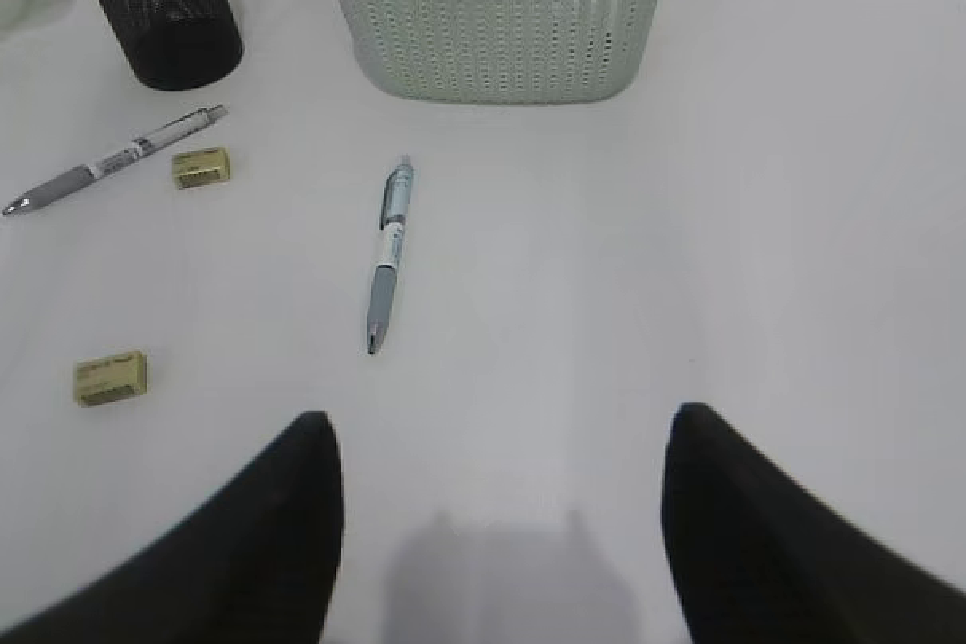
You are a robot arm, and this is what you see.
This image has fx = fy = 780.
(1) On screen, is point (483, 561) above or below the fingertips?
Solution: below
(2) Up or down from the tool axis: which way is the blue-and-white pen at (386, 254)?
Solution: down
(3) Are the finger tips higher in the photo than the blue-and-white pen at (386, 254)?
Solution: no
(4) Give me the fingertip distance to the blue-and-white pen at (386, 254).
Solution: about 321 mm
